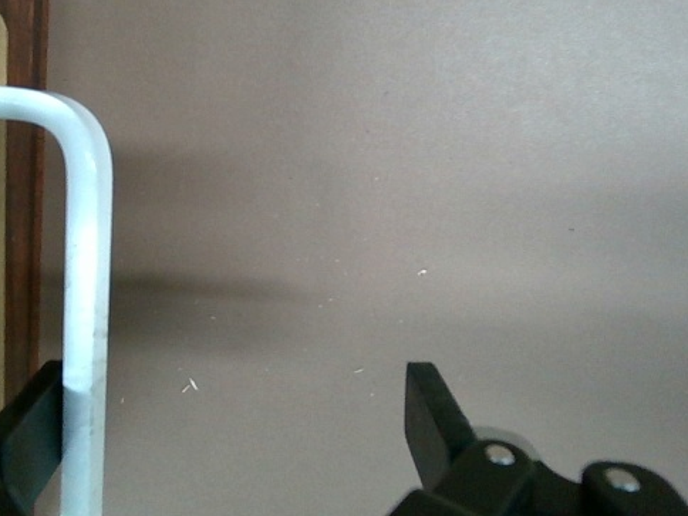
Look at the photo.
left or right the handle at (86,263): left
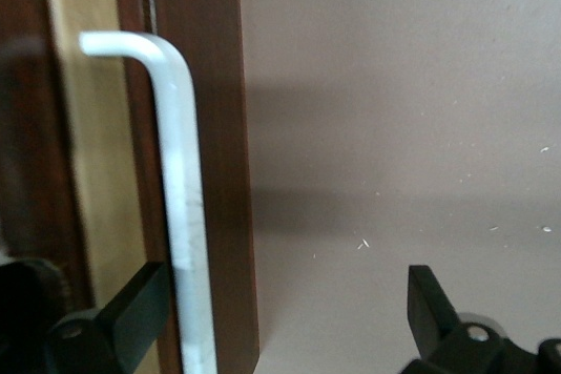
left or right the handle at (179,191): left
